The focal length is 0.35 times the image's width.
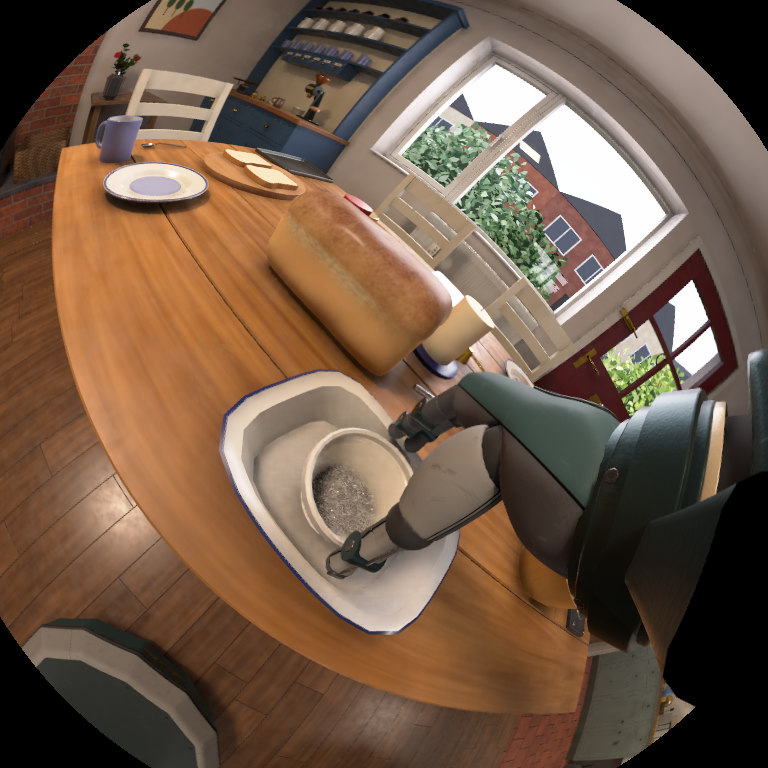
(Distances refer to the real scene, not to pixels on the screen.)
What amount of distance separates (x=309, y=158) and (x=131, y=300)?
5.210 feet

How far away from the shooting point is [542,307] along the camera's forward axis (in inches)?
40.37

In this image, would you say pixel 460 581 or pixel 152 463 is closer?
pixel 152 463

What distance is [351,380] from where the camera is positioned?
235mm

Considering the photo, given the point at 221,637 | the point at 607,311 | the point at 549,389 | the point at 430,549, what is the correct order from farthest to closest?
1. the point at 549,389
2. the point at 607,311
3. the point at 221,637
4. the point at 430,549

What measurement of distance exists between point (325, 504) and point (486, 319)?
33.2 centimetres

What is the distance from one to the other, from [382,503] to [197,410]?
161 millimetres

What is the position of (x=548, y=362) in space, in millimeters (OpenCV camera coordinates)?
(756, -99, 1084)

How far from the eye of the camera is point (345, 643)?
0.132m

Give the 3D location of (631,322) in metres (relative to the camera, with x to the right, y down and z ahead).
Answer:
(1.327, -0.330, 0.993)

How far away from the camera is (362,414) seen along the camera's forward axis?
0.774ft

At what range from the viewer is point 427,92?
90.0cm

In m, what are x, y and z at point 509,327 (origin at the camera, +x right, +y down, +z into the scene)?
(0.649, -0.292, 1.277)

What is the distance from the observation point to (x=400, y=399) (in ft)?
1.076

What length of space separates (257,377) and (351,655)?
243 mm

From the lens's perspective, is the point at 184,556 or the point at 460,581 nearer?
the point at 184,556

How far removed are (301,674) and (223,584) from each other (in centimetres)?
92.0

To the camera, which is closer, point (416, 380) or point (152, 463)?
point (152, 463)

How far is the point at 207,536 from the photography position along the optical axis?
129 mm

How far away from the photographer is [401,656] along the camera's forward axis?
14.3 centimetres

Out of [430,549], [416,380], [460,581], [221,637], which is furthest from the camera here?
[221,637]

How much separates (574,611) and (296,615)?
1.698 ft

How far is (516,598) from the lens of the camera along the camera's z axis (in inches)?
9.83
